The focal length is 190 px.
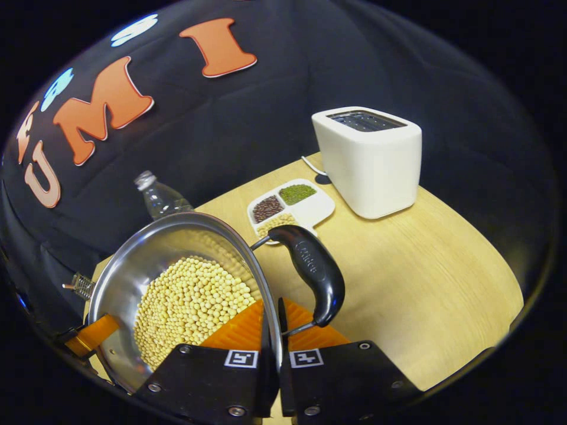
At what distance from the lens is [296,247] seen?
0.346 feet

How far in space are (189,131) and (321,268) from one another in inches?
21.93

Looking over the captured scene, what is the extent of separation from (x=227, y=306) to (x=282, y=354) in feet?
0.334

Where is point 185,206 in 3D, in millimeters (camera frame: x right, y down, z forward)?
(-204, -14, 357)

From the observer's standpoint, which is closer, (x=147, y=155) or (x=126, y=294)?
(x=126, y=294)

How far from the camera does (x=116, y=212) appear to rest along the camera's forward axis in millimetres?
465

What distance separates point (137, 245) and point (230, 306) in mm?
150

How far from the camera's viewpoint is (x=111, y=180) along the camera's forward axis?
41.2 centimetres

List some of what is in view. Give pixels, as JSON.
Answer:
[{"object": "divided bean dish", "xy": [293, 203]}, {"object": "white toaster", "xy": [370, 159]}]

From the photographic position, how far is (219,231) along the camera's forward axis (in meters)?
0.153

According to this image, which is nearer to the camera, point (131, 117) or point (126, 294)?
point (126, 294)

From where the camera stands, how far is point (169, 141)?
45.3cm

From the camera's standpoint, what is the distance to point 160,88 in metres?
0.335

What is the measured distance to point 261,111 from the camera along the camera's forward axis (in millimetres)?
474

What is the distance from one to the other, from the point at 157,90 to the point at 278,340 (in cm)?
63.2

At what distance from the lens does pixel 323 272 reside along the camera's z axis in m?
0.092

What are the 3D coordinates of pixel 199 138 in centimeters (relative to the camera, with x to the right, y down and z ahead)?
(-24.1, -25.0, 48.0)

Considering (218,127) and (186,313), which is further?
(218,127)
